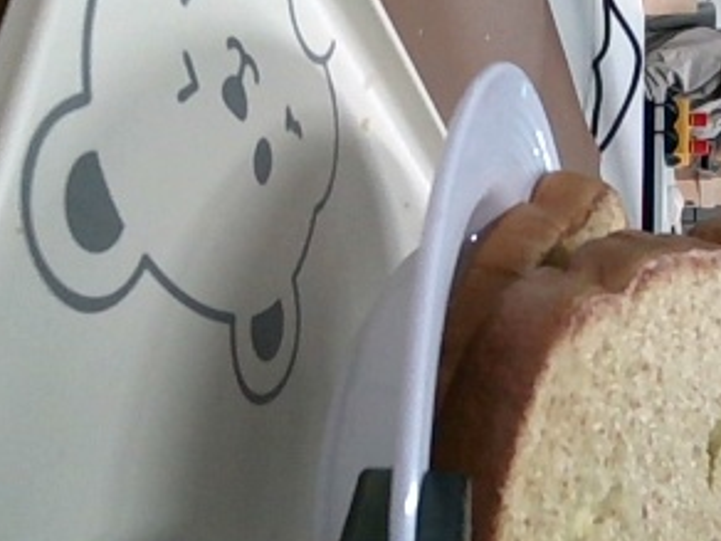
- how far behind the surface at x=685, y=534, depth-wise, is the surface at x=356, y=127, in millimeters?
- Compared with the surface at x=685, y=534, the surface at x=356, y=127 is farther from the lens by 56 mm.
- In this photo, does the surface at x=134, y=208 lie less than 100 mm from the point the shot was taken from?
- no
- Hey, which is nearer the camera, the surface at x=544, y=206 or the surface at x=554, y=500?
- Between the surface at x=544, y=206 and the surface at x=554, y=500, the one closer to the camera is the surface at x=554, y=500.
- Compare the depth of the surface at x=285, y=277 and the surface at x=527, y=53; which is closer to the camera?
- Comparing the surface at x=285, y=277 and the surface at x=527, y=53, the smaller distance from the camera belongs to the surface at x=285, y=277.
